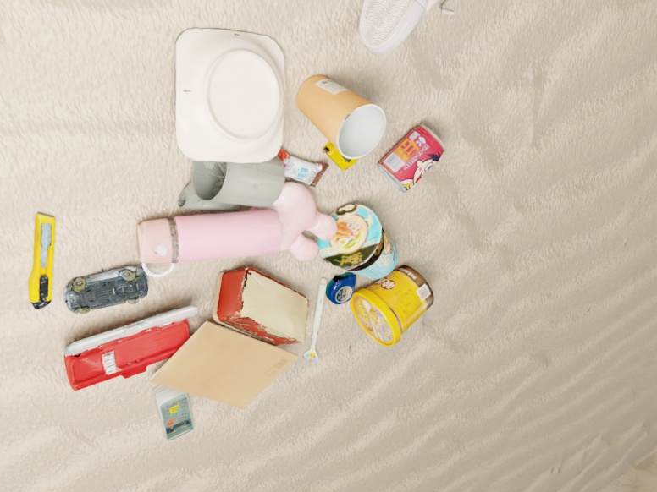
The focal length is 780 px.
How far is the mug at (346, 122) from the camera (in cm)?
105.9
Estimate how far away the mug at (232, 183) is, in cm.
107.9
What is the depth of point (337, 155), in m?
1.163
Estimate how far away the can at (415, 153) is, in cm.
123.2
